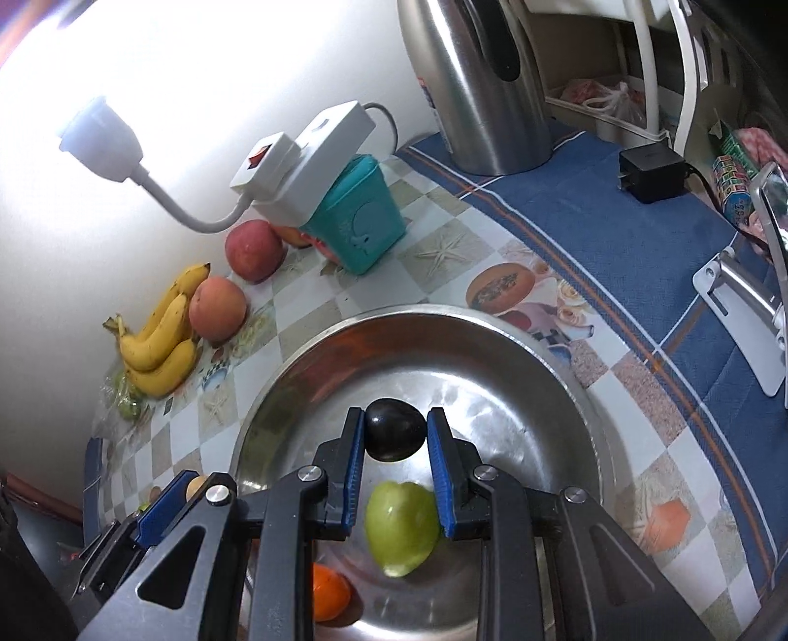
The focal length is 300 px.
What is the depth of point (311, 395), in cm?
21.2
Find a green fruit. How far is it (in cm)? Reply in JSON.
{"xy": [402, 528], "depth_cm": 12.2}
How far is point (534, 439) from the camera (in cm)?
14.5
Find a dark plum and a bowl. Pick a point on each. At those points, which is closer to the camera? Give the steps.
Dark plum: pixel (395, 437), depth ~ 11.3 cm
Bowl: pixel (306, 360), depth ~ 20.5 cm
Comparison: 11.3 < 20.5
Closer: dark plum
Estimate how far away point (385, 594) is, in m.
0.13
